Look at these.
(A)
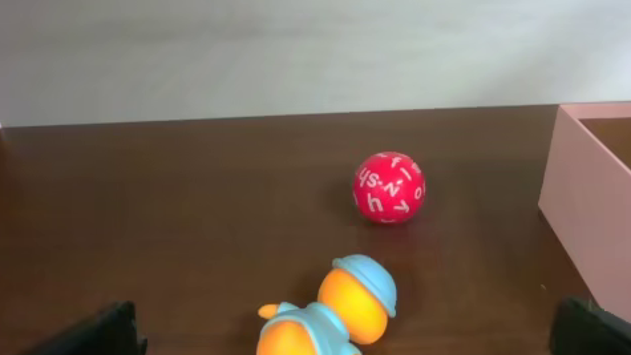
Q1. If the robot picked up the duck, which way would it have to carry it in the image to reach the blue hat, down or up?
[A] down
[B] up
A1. [B] up

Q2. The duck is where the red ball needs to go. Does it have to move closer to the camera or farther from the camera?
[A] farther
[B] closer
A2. [B] closer

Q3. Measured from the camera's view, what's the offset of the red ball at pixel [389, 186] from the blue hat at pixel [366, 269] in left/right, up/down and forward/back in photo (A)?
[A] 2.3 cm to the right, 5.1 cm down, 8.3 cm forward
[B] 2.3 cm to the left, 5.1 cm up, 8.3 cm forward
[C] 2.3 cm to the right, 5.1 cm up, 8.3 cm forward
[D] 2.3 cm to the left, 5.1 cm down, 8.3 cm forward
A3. [C] 2.3 cm to the right, 5.1 cm up, 8.3 cm forward

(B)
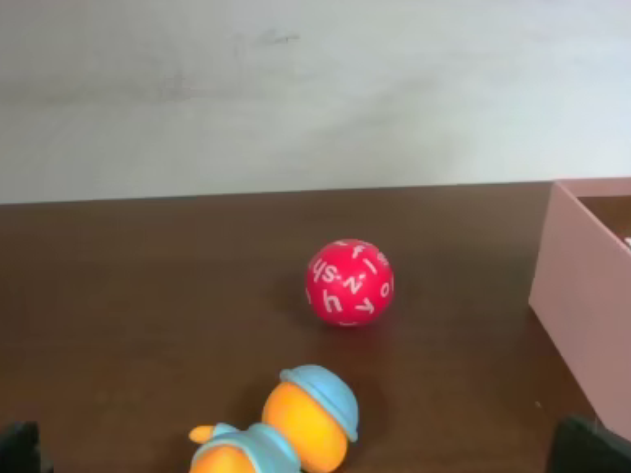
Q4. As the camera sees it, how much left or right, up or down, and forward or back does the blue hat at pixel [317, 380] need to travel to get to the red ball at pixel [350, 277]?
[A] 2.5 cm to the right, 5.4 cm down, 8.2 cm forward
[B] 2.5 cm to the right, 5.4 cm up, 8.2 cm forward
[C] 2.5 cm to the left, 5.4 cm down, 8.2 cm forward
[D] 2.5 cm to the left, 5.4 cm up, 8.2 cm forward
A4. [B] 2.5 cm to the right, 5.4 cm up, 8.2 cm forward

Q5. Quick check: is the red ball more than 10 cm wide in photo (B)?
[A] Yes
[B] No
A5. [B] No

